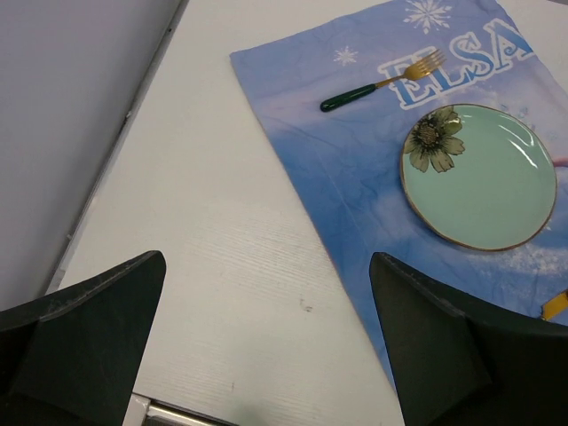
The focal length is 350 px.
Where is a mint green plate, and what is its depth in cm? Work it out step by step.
Pixel: (477, 175)
Opposite edges: (402, 155), (554, 199)
Size in the image = √((554 - 402)² + (199 - 155)²) = 158 px
Physical size ≈ 19.4 cm
Depth = focal length × physical size / size in the image = 350 × 19.4 / 158 = 43.0 cm
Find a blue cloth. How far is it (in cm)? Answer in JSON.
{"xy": [340, 155], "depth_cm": 44.9}
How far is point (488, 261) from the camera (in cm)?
41.6
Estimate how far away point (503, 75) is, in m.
0.488
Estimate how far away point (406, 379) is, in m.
0.107
